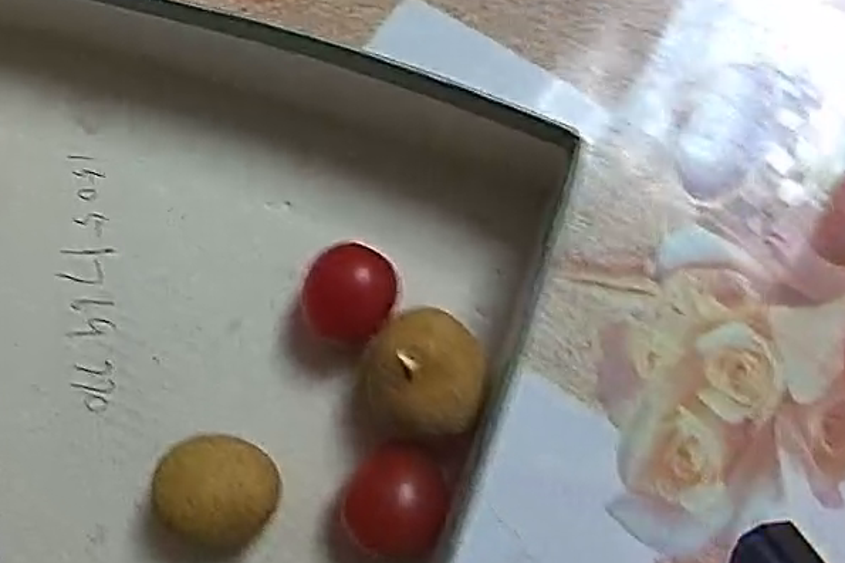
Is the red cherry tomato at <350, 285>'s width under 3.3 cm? yes
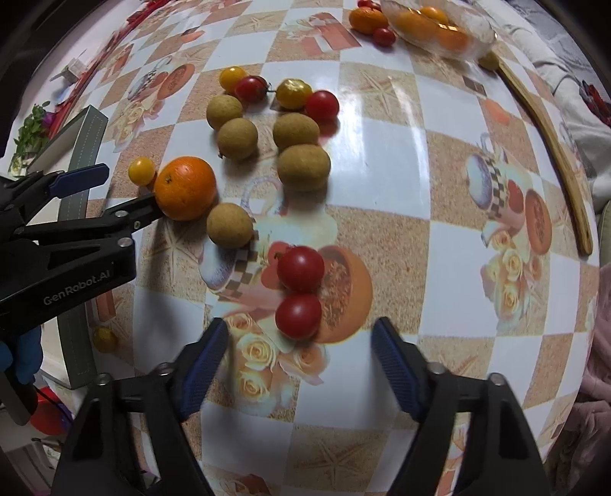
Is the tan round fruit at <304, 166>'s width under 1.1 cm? no
